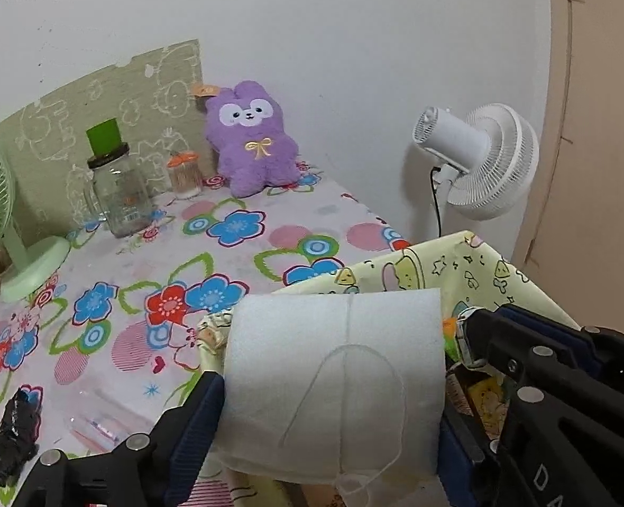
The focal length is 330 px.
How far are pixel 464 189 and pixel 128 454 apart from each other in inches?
28.69

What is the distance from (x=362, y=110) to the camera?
675mm

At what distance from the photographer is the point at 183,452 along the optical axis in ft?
0.215

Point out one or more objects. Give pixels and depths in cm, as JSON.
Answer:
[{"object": "yellow cartoon-print bin", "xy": [420, 263], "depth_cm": 20.4}, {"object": "white fan", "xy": [488, 168], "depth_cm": 59.2}, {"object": "purple plush", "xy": [254, 147], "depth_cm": 49.3}, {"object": "worktop", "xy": [260, 220], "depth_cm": 44.6}]

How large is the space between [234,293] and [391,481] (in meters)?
0.273

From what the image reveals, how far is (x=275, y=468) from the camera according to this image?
0.292ft

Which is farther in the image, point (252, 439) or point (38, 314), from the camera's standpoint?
point (38, 314)

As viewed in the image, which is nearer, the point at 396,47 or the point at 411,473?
the point at 411,473

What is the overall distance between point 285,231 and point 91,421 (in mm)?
312

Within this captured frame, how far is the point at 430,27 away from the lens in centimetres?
60.5

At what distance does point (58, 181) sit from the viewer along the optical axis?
0.477 metres

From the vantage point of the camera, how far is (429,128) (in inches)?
23.56

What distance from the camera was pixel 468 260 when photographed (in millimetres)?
214

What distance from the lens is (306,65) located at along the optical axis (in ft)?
1.888

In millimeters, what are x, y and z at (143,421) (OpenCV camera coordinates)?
(-139, 132, 214)

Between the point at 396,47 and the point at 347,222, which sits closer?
the point at 347,222

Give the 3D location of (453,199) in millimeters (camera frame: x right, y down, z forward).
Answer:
(317, -128, 680)

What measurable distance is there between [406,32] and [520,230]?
0.893 meters
